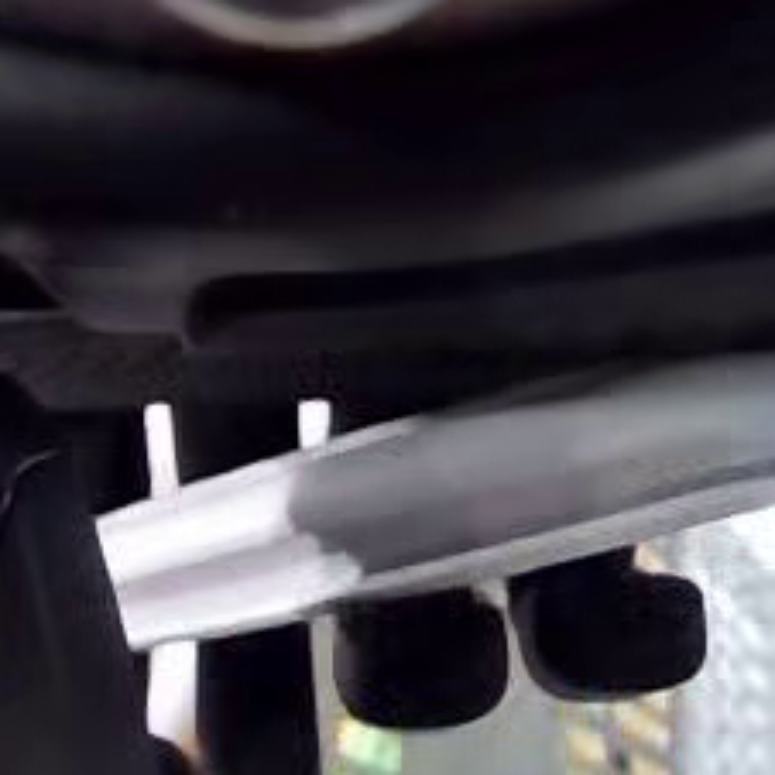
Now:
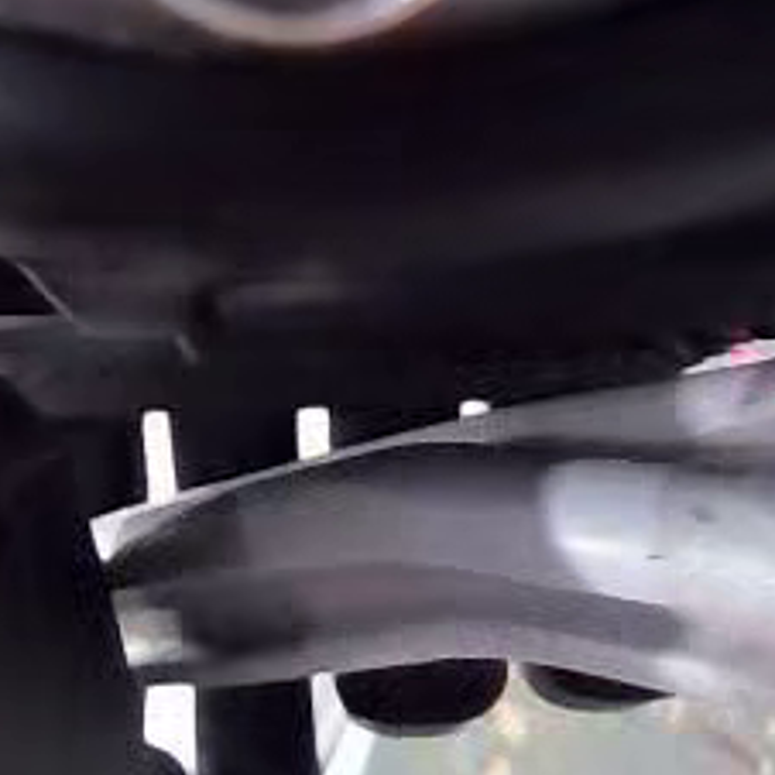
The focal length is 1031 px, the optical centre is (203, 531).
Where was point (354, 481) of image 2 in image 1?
moved
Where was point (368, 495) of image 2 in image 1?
moved
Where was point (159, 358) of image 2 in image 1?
on the gripper
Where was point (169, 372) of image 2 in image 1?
on the gripper
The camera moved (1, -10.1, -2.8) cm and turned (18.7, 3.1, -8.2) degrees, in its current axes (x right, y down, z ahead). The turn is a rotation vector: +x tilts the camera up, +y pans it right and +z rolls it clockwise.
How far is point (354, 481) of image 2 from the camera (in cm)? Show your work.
Same point in image 1: it moved, so can't triangulate
Depth by eye ~ 8.4 cm
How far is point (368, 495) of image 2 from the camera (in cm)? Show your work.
Same point in image 1: it moved, so can't triangulate
Depth by eye ~ 8.3 cm
